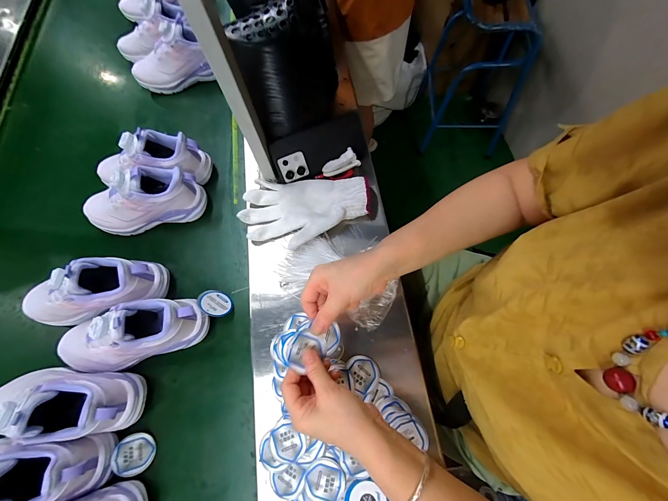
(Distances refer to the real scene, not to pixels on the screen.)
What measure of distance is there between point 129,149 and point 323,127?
0.323 m

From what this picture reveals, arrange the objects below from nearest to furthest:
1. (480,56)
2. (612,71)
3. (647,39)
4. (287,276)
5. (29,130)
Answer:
(287,276) < (29,130) < (647,39) < (612,71) < (480,56)

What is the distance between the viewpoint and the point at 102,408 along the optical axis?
0.340 metres

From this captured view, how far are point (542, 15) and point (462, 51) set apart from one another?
14.04 inches

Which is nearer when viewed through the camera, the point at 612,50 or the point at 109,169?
the point at 109,169

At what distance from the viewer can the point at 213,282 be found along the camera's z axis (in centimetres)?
48.0

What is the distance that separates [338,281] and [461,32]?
1.446m

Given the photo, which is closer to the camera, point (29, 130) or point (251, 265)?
point (251, 265)

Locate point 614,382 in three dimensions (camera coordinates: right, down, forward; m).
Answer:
(0.188, 0.089, 0.190)

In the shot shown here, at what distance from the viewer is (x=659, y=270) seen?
0.588ft

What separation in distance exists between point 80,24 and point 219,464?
3.654 ft

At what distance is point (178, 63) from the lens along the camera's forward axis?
60.7 cm

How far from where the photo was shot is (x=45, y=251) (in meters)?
0.514

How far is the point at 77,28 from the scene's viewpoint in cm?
75.8

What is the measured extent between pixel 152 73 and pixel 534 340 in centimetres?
83.1

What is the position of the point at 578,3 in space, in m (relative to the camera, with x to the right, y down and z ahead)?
(0.810, -0.819, 0.936)

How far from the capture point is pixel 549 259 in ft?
0.805

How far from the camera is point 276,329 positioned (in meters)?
0.421

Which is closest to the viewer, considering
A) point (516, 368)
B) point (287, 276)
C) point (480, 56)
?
point (516, 368)

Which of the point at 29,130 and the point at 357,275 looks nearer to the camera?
the point at 357,275

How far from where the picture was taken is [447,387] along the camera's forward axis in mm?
420

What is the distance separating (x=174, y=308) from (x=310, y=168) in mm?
307

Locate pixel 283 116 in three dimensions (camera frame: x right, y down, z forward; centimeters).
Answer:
(-8.2, -21.5, 45.3)
